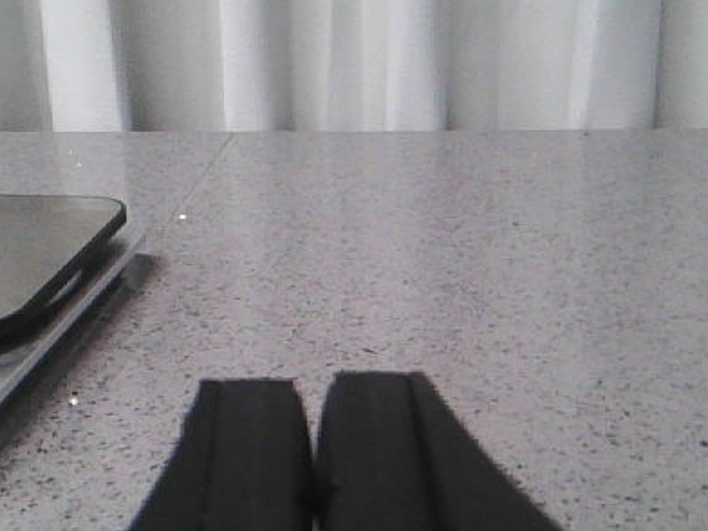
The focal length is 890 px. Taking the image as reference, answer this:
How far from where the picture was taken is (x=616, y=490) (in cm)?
30.5

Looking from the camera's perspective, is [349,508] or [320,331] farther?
[320,331]

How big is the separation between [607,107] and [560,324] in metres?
0.349

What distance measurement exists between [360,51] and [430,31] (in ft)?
0.200

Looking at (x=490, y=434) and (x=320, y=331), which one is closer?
(x=490, y=434)

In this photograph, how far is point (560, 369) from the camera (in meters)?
0.374

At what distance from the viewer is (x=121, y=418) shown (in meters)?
0.338

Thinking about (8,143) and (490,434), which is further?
(8,143)

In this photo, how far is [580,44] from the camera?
2.258 ft

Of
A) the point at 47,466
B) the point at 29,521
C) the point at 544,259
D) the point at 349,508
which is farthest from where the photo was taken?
the point at 544,259

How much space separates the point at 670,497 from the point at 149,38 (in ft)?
1.932

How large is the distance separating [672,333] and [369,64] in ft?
1.284

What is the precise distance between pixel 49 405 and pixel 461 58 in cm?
48.0

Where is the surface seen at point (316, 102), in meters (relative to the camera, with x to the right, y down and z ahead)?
(-0.031, -0.139, 0.747)

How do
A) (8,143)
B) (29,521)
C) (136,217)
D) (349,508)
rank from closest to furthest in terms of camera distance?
(349,508)
(29,521)
(136,217)
(8,143)

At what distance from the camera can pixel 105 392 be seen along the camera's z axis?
1.154 feet

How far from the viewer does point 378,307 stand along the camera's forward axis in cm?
42.4

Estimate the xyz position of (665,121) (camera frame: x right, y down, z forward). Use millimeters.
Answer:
(247, -115, 724)

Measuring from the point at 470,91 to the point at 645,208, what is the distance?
0.224 metres

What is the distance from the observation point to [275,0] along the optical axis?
2.351 feet

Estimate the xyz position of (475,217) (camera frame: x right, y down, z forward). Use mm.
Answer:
(72, -29, 534)

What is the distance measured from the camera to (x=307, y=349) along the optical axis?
0.387m

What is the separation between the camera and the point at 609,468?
316 millimetres
